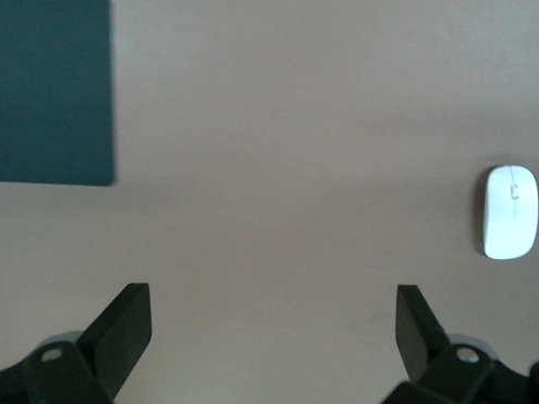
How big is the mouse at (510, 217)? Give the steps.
Physical size ~ 11.1 cm
Edge pixels: (510, 165), (510, 258)
Apparent size = 258 - 165 = 93 px
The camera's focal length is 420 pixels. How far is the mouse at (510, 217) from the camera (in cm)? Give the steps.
Distance from the camera = focal length * physical size / apparent size = 420 * 11.1 / 93 = 50.1 cm
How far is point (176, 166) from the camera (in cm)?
46.9
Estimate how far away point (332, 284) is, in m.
0.50
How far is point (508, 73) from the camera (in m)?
0.46
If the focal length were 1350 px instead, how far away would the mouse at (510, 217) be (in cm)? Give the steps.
Distance from the camera = focal length * physical size / apparent size = 1350 * 11.1 / 93 = 161.1 cm
